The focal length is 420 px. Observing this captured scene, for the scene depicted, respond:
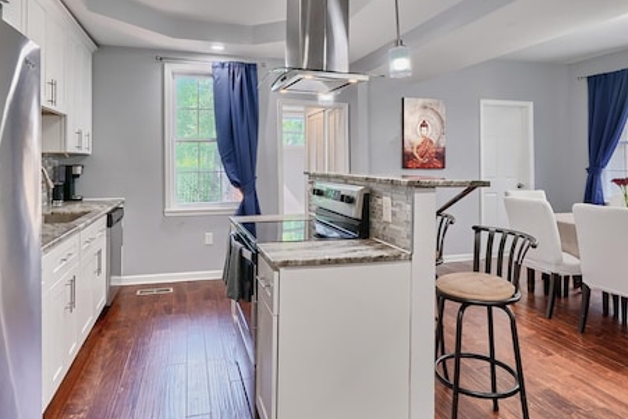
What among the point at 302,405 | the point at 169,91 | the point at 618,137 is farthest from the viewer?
the point at 618,137

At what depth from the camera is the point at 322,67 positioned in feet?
8.25

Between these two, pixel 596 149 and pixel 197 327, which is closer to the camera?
pixel 197 327

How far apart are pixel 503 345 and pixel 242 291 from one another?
1987mm

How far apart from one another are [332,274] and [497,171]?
499 cm

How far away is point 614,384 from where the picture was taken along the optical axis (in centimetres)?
258

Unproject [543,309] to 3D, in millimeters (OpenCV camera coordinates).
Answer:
(2040, 877, 3852)

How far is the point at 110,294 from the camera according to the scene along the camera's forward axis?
3.80 meters

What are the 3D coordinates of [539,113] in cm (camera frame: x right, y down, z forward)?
(325, -140, 602)

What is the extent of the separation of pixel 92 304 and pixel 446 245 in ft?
14.0

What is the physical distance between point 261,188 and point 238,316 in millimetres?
2249

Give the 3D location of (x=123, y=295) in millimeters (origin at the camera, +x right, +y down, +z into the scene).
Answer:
(-1860, 827, 4122)

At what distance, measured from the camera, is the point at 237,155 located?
4.54 metres

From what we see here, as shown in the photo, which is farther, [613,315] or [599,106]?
[599,106]

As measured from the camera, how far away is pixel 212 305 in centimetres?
386

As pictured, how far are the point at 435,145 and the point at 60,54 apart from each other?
169 inches

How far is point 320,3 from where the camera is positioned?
247 cm

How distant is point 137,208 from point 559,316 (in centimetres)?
414

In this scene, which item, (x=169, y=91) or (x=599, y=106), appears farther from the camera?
(x=599, y=106)

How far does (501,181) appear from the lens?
5984 millimetres

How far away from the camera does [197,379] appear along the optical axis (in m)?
2.59

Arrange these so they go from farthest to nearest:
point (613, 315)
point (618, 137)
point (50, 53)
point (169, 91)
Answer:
1. point (618, 137)
2. point (169, 91)
3. point (613, 315)
4. point (50, 53)

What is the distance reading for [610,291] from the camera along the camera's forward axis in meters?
3.20
